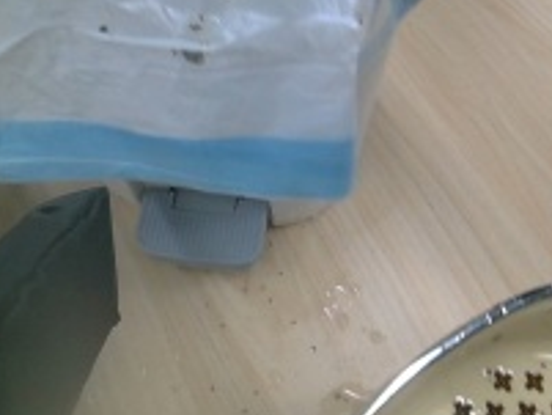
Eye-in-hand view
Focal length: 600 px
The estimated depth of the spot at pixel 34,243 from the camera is 7.9 cm.
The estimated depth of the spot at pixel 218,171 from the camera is 17.0 cm.
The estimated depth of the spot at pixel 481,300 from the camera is 33.0 cm.
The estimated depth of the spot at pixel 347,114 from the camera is 14.5 cm.
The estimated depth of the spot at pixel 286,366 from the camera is 31.7 cm.
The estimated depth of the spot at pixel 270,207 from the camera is 32.2 cm.
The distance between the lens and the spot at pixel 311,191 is 16.2 cm.
